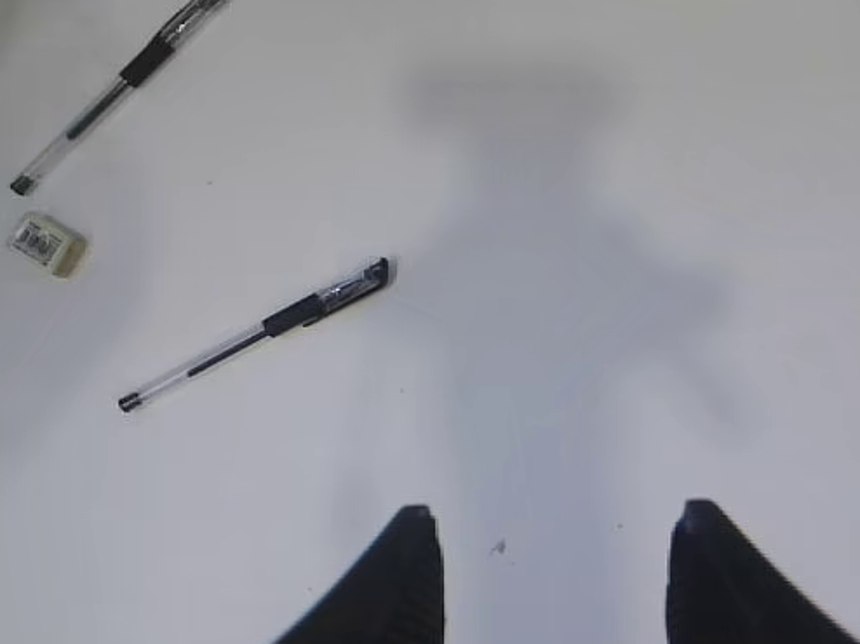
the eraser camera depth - 44.1 cm
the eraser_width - 2.4 cm
